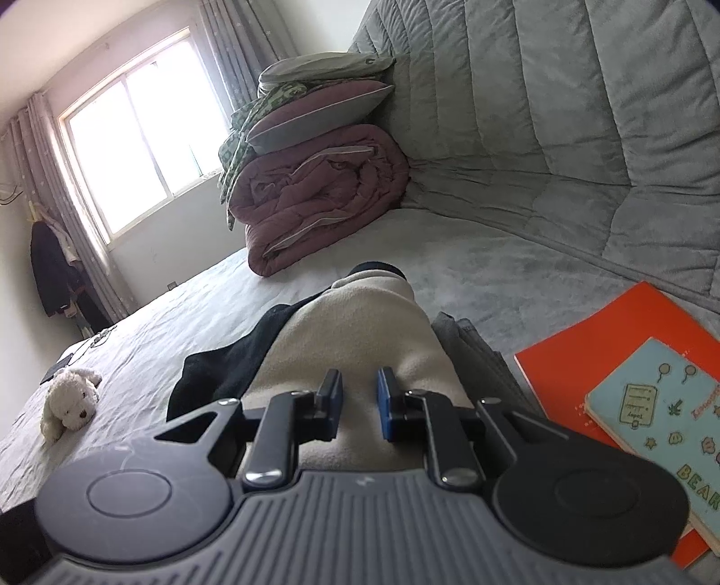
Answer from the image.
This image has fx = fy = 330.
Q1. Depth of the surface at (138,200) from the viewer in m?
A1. 2.211 m

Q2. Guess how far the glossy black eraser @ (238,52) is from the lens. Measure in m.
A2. This image doesn't seem to have a glossy black eraser in it.

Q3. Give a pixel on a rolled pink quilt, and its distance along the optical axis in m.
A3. (315,203), 0.860 m

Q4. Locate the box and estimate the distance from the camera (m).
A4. I can't spot any box.

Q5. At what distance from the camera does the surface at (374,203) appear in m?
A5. 0.880 m

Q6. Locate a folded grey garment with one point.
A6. (473,347)

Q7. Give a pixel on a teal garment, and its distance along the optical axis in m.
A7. This photo doesn't show any teal garment.

